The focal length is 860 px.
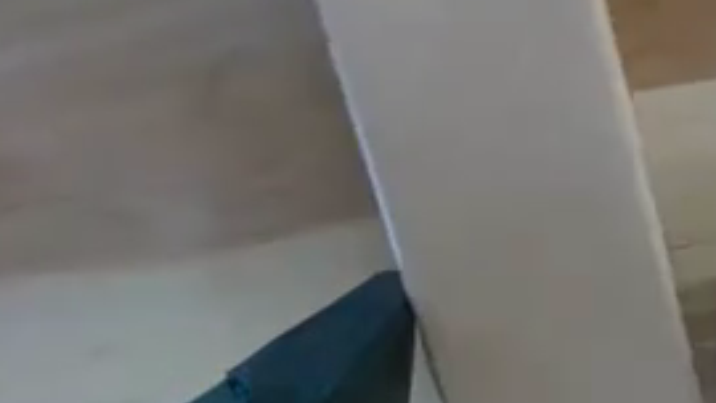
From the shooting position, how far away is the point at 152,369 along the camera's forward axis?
12.6 cm

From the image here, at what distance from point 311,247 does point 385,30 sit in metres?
0.035

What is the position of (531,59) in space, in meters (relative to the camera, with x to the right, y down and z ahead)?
(0.018, -0.015, 0.088)

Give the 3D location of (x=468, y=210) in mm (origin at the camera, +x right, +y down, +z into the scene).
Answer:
(12, 1, 94)

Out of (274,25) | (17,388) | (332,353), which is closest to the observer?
(332,353)

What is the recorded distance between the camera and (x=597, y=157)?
8.9 centimetres

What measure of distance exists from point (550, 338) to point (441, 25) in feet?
0.121

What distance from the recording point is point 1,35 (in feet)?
0.388

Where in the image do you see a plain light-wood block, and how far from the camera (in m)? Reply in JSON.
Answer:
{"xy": [507, 136], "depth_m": 0.091}

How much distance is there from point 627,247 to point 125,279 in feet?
0.224

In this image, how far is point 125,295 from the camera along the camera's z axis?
0.124 metres

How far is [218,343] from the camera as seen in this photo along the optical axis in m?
0.123

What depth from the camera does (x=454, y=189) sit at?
0.307ft

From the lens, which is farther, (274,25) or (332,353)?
(274,25)

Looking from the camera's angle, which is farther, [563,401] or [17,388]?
[17,388]

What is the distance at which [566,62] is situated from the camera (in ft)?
0.287

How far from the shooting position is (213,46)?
11.1 cm
